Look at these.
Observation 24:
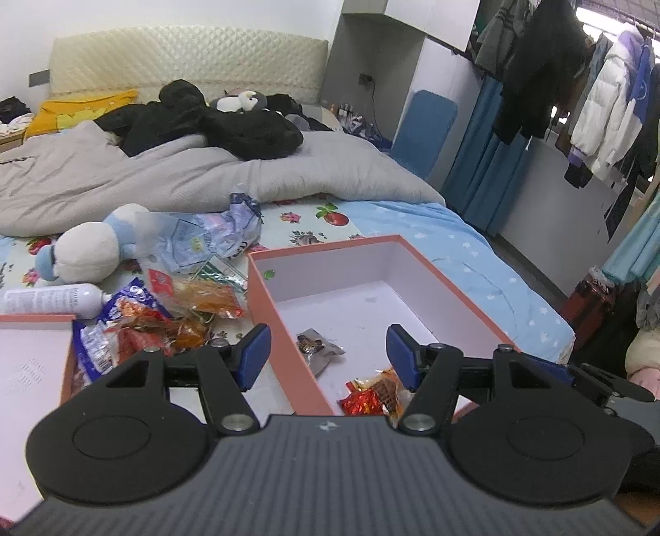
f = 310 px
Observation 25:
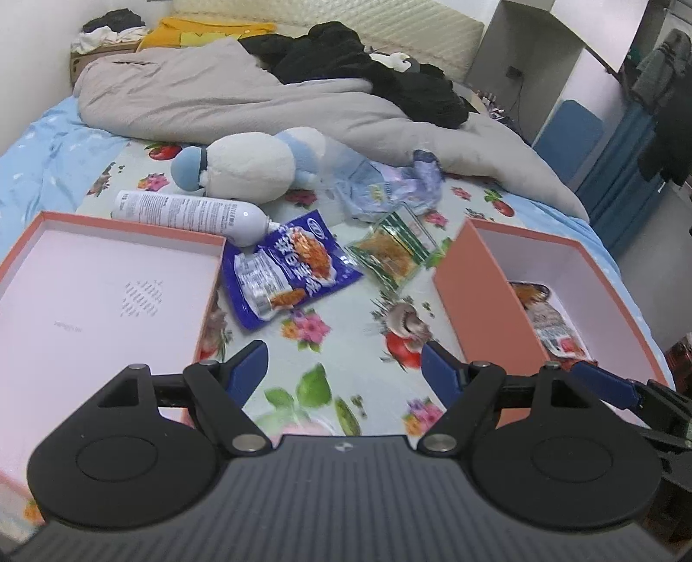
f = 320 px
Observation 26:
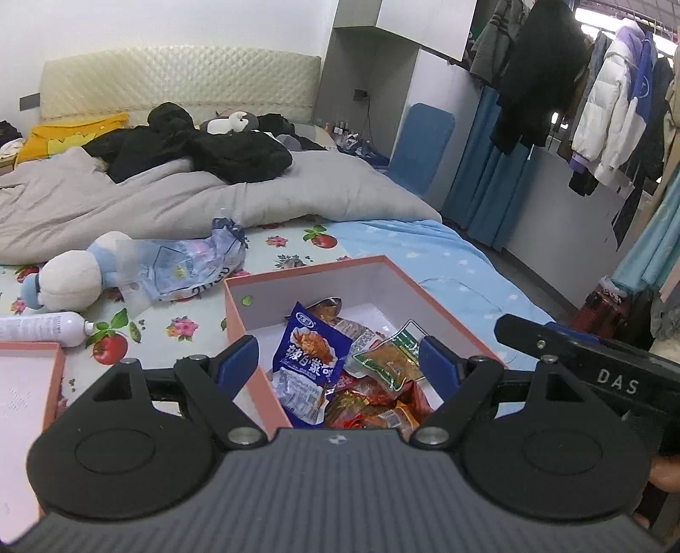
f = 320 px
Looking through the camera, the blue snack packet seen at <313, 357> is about 17.6 inches away.
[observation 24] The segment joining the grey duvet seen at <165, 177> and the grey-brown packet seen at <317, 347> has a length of 21.0 inches.
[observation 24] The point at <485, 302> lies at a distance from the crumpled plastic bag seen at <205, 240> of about 25.8 inches.
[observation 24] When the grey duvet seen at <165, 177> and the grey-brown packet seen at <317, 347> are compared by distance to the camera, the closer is the grey-brown packet.
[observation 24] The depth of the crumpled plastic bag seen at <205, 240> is 23.6 inches.
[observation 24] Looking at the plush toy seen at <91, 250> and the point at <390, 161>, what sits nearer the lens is the plush toy seen at <91, 250>.
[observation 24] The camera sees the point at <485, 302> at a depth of 26.7 inches.
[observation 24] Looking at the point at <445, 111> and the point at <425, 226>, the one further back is the point at <445, 111>.
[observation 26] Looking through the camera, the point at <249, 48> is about 60.4 inches away.
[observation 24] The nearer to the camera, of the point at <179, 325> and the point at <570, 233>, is the point at <179, 325>.
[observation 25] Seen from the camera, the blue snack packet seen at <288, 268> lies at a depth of 15.7 inches.
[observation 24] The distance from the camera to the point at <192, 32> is 51.6 inches.
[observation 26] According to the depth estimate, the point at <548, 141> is 65.9 inches from the camera.
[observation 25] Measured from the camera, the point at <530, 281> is 21.9 inches away.
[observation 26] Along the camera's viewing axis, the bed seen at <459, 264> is 35.0 inches out.
